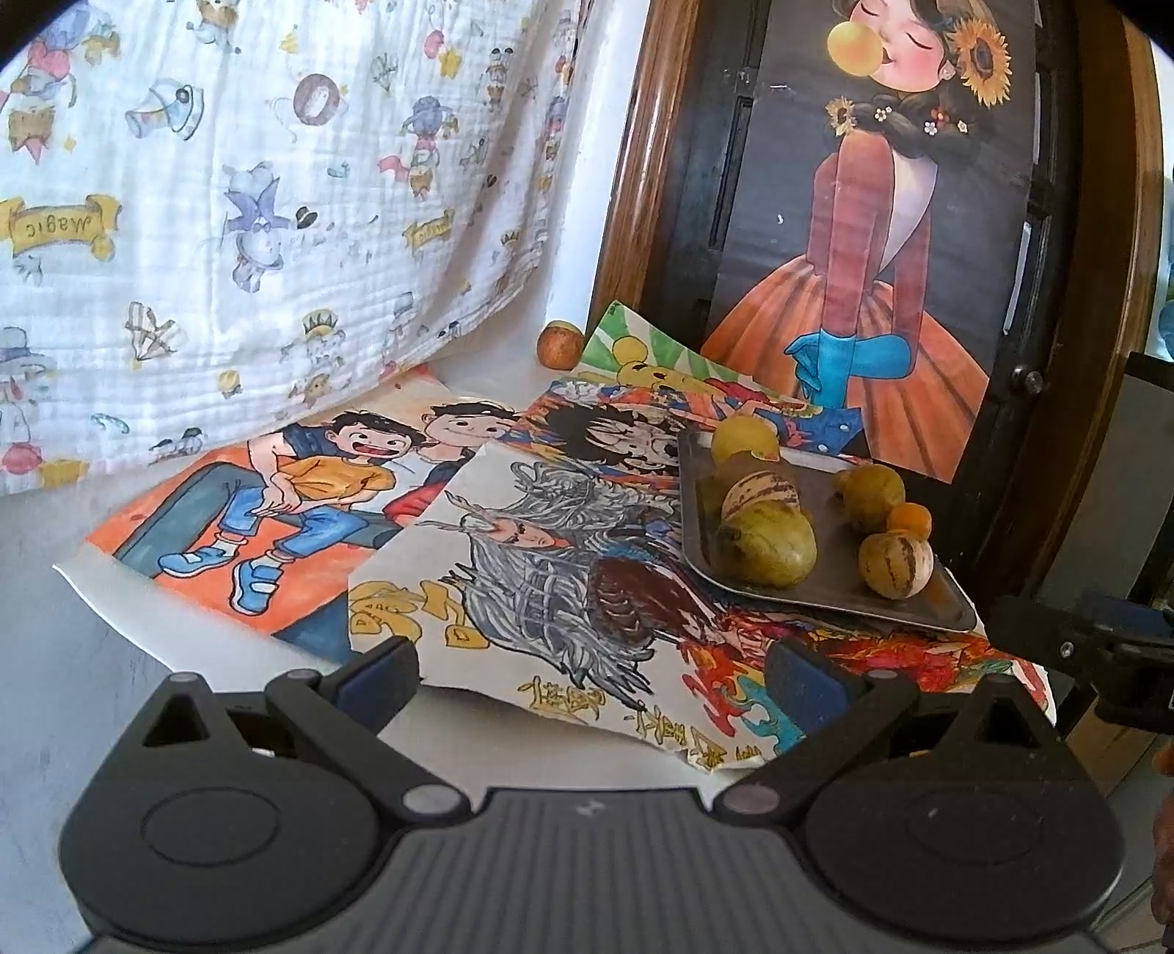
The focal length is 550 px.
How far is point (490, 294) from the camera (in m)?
0.54
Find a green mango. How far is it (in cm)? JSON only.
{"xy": [767, 547], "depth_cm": 26.9}
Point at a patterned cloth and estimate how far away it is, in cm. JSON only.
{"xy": [257, 221], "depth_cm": 22.9}
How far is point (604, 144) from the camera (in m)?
0.70
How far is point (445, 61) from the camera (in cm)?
30.5
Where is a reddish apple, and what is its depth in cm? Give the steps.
Position in the image: (560, 343)
Opposite edges: (537, 338), (581, 353)
Size in the image = √((581 - 537)² + (353 - 338)²) = 46 px
True size ≈ 6.3 cm
Distance from the camera = focal length × true size / size in the image = 550 × 6.3 / 46 = 75.3 cm
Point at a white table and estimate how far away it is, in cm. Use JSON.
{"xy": [157, 619], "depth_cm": 17.5}
